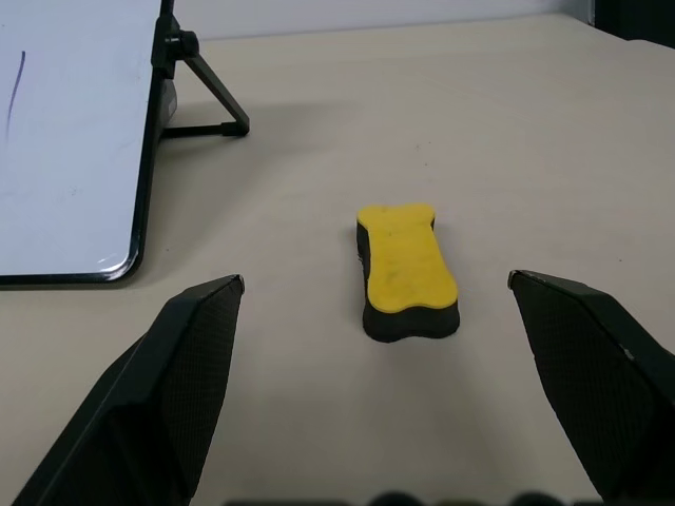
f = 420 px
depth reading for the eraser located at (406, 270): 16 cm
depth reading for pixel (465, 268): 19 cm
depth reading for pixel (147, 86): 20 cm
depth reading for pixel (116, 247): 18 cm
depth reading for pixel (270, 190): 25 cm
